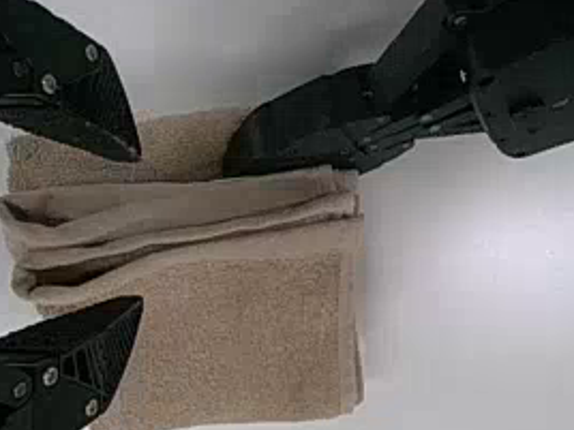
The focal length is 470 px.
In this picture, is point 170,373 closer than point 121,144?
No

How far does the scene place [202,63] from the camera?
23.4 centimetres

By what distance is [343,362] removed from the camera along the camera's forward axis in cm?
28.6

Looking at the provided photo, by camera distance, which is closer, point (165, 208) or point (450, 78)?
point (450, 78)

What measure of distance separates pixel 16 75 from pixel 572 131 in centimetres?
19.6

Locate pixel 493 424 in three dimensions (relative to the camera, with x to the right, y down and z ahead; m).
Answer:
(0.185, 0.188, 0.401)

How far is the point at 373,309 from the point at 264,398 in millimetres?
96

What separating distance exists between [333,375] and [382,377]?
0.285ft

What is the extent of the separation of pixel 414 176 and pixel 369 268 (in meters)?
0.069

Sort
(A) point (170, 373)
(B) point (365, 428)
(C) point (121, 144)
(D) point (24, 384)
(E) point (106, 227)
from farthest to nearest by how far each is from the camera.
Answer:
(B) point (365, 428)
(A) point (170, 373)
(E) point (106, 227)
(C) point (121, 144)
(D) point (24, 384)

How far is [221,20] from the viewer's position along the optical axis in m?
0.225

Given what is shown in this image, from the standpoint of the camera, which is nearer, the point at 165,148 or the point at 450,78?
the point at 450,78

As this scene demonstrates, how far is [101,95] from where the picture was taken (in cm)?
16.5

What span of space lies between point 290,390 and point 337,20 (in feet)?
0.708

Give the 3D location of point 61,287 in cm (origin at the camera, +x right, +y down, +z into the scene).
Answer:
(-11.1, 3.6, 23.2)

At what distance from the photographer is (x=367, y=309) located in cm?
32.1

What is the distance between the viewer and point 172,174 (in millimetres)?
239

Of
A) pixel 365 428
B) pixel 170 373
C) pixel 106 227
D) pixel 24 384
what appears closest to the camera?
pixel 24 384

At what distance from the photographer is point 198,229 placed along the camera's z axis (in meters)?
0.232

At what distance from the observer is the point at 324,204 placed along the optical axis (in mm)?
231

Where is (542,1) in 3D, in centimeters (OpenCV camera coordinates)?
(8.0, -6.7, 14.3)

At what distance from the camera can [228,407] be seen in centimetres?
28.5

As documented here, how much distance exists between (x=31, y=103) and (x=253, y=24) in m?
0.120
